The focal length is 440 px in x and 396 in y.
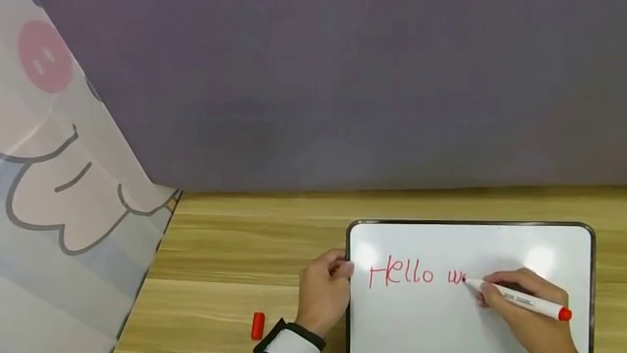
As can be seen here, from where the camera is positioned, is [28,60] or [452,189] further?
[452,189]

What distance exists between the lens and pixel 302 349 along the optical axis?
434mm

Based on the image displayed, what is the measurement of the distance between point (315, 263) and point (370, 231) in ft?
0.28

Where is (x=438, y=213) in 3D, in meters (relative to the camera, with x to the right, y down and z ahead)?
(0.202, 0.066, 0.693)

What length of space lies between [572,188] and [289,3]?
585mm

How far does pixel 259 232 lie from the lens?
2.426ft

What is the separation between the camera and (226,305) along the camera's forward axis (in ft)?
2.12

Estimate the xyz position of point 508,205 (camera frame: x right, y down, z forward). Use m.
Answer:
(0.313, 0.052, 0.687)

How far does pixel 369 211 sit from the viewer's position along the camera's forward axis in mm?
741

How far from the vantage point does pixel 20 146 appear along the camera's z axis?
0.47 meters

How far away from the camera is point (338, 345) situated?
1.904ft

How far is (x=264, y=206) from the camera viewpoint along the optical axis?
2.531 feet

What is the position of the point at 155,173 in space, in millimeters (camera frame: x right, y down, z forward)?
(-259, -5, 731)

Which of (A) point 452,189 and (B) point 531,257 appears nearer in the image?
(B) point 531,257

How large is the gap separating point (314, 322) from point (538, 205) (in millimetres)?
440

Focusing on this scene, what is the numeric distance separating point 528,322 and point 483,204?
288mm

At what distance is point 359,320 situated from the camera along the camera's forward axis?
21.84 inches

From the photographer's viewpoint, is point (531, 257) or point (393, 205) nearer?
point (531, 257)

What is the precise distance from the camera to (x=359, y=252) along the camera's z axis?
0.56m

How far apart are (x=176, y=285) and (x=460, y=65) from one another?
54.2cm

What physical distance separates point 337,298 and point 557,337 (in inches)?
9.26
